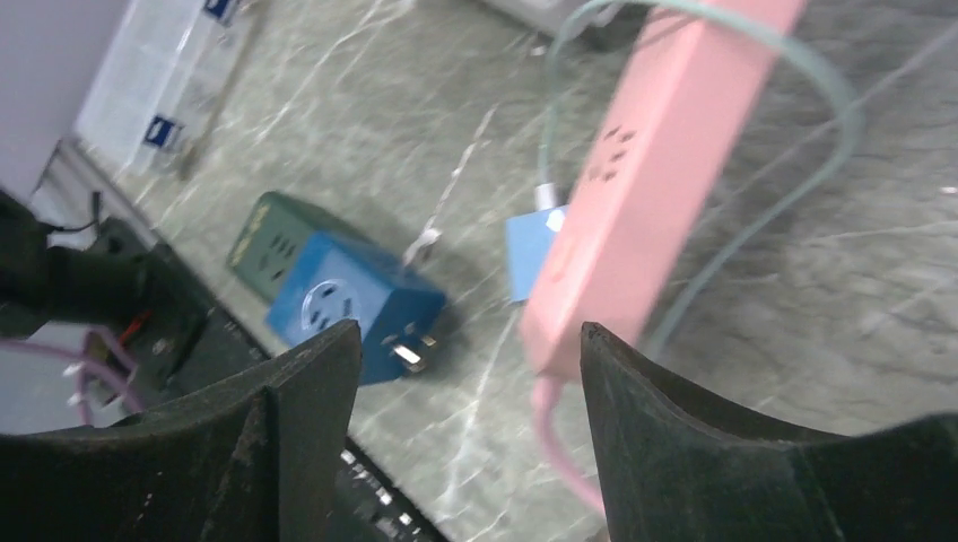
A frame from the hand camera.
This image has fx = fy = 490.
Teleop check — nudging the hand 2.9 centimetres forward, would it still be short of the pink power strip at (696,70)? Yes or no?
Yes
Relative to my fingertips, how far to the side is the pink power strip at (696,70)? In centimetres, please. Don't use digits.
Right by six centimetres
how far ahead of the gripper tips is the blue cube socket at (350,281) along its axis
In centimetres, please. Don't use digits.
Seven centimetres
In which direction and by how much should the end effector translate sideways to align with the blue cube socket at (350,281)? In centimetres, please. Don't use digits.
Left by six centimetres
